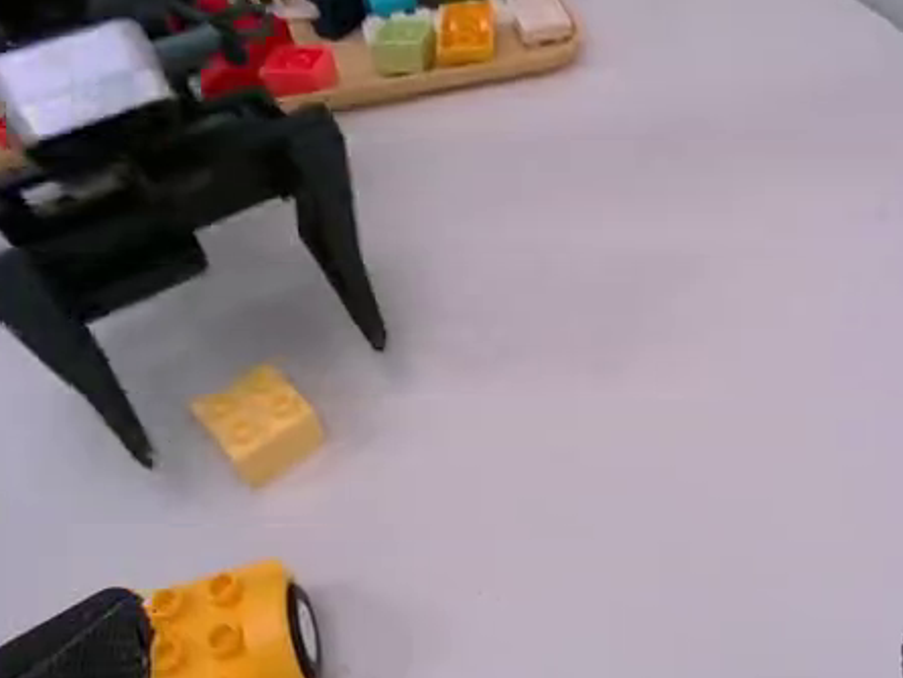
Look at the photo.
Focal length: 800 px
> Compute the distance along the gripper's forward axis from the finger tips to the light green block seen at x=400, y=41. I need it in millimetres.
Looks like 432 millimetres.
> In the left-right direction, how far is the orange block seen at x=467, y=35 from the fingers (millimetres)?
Best guess: 39 millimetres to the left.
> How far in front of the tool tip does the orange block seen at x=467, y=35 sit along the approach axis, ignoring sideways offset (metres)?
0.441 metres forward.
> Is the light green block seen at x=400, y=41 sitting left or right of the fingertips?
The light green block seen at x=400, y=41? left.
